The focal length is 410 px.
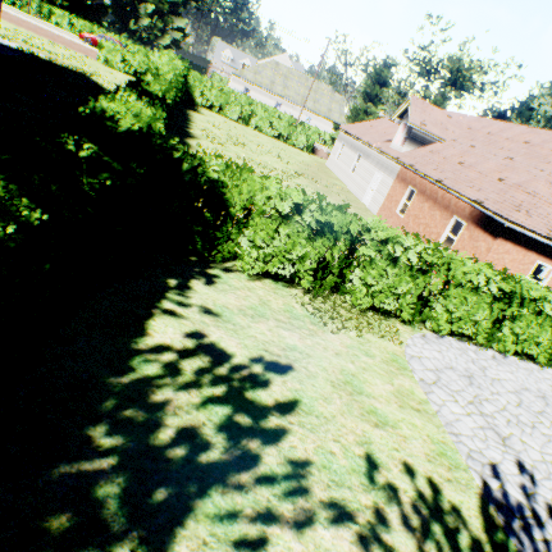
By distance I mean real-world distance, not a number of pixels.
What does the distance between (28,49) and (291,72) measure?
147 ft

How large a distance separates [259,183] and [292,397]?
4681mm

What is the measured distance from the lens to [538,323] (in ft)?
37.3

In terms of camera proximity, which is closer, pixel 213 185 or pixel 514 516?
pixel 514 516

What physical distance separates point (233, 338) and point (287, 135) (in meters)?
34.9

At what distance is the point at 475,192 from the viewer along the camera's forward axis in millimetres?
16020

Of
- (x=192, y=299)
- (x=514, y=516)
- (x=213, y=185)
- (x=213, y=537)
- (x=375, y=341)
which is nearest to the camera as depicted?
(x=213, y=537)

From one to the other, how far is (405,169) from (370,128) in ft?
36.6

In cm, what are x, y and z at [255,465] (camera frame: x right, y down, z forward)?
(-23, 233, 512)

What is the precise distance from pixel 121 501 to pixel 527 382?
10.6 meters

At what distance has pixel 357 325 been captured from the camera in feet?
31.5

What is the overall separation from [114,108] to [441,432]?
33.9ft

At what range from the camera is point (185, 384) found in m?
5.91

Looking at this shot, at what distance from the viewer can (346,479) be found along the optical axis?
543 cm

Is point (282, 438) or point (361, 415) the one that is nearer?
point (282, 438)

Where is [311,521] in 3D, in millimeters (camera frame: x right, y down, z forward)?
(426, 2809, 4701)

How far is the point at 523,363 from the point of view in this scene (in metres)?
11.8

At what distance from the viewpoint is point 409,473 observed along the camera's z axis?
19.5 ft

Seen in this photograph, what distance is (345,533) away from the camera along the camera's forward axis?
15.5 feet

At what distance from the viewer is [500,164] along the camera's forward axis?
17.8 metres

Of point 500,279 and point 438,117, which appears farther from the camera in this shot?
point 438,117

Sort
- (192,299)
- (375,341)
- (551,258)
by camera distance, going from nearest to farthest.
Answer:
1. (192,299)
2. (375,341)
3. (551,258)

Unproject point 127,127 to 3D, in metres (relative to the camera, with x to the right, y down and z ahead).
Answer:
(-3.01, -3.06, 8.72)
